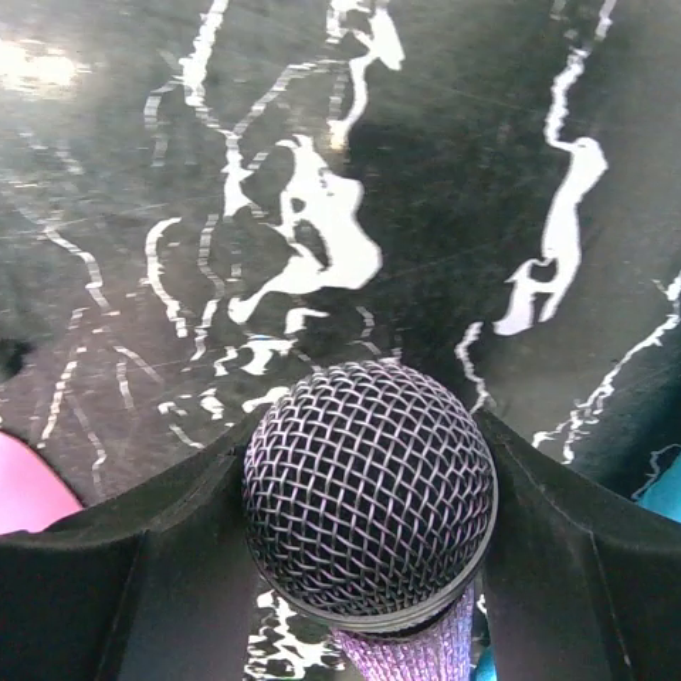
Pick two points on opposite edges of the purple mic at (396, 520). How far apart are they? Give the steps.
Actual size ≈ 4.8 cm
Opposite edges: (247, 520), (494, 520)
Apparent size = 494 − 247 = 247 px
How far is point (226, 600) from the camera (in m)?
0.10
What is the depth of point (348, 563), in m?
0.10
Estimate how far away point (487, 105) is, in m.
0.11
